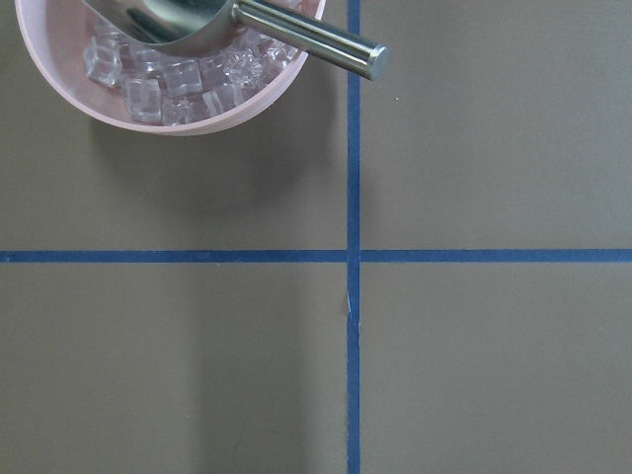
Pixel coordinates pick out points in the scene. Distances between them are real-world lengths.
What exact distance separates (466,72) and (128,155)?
27.8 centimetres

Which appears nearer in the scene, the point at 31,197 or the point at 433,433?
the point at 433,433

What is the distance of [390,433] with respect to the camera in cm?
35.1

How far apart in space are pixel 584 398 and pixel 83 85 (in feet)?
1.397

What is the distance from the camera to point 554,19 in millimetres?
354

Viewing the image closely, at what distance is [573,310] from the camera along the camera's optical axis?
0.345m

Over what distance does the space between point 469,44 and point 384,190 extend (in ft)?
0.432

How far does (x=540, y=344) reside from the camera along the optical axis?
1.135ft

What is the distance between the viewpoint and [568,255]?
0.347 metres

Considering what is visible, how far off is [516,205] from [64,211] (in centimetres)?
36.2

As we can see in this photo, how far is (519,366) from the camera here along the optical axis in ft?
1.136

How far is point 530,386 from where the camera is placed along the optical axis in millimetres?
345

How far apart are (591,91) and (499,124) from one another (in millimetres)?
74

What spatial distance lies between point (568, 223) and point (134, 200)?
13.43 inches

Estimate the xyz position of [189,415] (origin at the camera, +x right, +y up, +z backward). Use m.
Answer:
(-0.102, -0.143, -0.362)

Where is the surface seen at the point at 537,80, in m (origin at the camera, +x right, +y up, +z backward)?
(0.171, 0.120, -0.353)

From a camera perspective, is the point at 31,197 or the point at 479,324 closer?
the point at 479,324

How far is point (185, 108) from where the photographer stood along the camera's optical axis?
0.321 metres

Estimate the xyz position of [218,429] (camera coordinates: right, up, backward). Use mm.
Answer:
(-78, -153, -360)

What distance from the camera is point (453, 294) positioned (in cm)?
35.1
